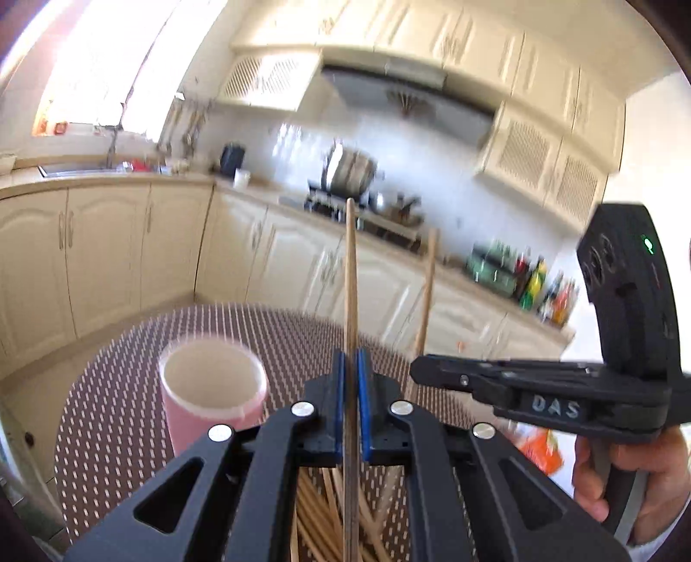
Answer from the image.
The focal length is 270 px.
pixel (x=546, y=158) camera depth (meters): 1.0
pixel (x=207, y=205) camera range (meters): 1.2
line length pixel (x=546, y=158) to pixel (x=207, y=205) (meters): 1.9
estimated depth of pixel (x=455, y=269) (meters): 1.2
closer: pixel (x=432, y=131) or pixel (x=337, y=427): pixel (x=337, y=427)
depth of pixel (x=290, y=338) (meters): 0.4
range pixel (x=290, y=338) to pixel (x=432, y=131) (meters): 1.6
